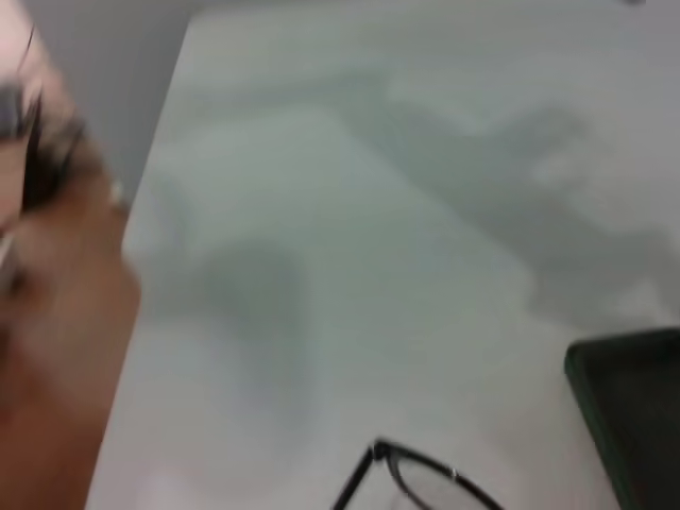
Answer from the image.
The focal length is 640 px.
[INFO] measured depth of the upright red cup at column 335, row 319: no upright red cup visible
[INFO] depth of the surface at column 214, row 176: 45.9 cm
[INFO] pixel of the case: column 632, row 415
[INFO] the surface at column 625, row 120 depth estimate: 45.7 cm
